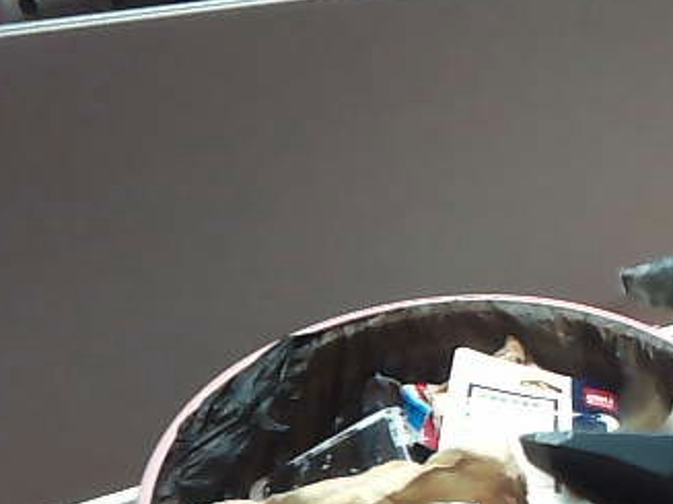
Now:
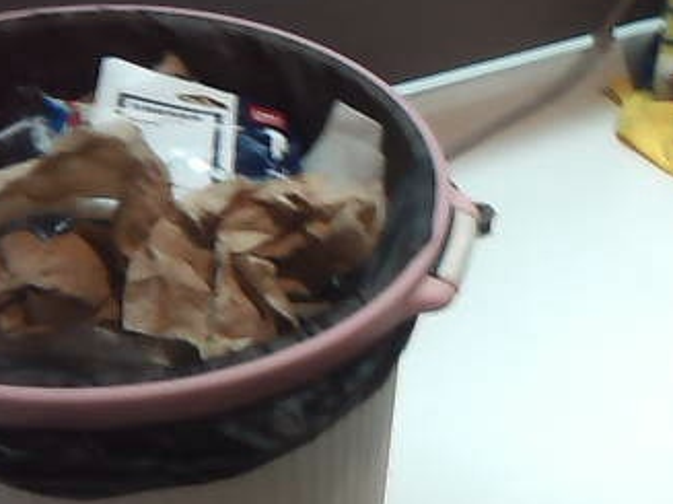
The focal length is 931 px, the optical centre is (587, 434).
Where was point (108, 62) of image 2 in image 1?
[460, 354]
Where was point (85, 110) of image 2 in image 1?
[439, 401]
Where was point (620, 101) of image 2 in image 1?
out of view
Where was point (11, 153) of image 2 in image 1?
[370, 445]
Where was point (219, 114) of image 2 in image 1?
[556, 399]
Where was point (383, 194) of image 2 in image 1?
out of view
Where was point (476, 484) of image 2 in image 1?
out of view
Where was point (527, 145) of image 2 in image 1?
out of view
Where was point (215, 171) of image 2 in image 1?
hidden
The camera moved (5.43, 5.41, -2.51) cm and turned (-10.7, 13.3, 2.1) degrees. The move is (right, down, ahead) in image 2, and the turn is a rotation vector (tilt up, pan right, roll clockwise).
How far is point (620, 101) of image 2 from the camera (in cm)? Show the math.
Same point in image 1: out of view, so can't triangulate
Depth ≈ 94.9 cm
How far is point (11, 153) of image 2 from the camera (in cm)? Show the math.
Same point in image 1: (370, 445)
Lens distortion: small
With the camera's turn undone = (370, 445) rotated by (10.7, -13.3, -2.1) degrees = (116, 275)
Shift in y = 275 - 153 = 122 px
Pixels from centre = 275 - 434 = -159 px
Depth = (focal length · move down - pixels from centre · move ahead) / shift = (931 · 5.41 - (-159) · (-2.51)) / 122 = (5036.71 - 399.09) / 122 = 4637.62 / 122 = 38.0 cm
